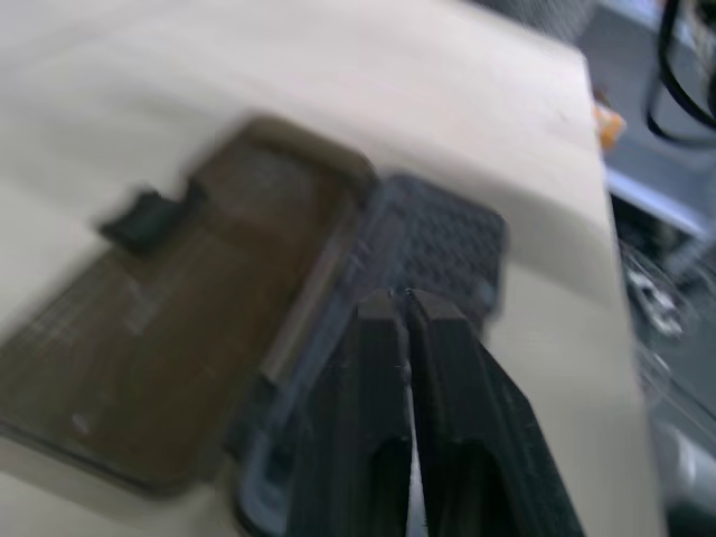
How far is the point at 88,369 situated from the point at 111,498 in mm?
42

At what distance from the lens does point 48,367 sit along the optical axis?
14.3cm

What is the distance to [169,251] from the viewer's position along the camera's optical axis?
0.187 meters

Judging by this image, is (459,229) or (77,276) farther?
(459,229)

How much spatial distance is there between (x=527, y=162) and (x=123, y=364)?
0.314m

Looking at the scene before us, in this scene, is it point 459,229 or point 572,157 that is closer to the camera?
point 459,229

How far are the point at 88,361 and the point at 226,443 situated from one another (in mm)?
54

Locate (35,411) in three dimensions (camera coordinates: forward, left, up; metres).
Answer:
(0.135, 0.100, -0.044)

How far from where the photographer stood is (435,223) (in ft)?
0.797

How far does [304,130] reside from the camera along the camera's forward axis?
0.274 meters

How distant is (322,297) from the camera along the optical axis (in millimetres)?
193

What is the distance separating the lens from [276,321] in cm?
18.2

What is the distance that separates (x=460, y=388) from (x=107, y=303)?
147mm

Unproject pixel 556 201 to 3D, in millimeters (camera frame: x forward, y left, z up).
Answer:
(321, -144, 50)

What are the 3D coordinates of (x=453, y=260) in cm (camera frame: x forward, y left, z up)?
(22.7, -4.9, 0.5)

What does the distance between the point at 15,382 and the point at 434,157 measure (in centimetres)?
25.9

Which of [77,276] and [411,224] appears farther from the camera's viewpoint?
[411,224]

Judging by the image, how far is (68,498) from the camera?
0.125 meters

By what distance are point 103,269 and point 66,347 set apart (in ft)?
0.117

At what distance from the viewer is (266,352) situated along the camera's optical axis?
0.171 m

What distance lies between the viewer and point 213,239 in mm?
198

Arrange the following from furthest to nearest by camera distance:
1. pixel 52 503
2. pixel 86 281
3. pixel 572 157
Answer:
1. pixel 572 157
2. pixel 86 281
3. pixel 52 503

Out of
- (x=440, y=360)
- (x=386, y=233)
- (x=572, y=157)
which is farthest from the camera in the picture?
(x=572, y=157)
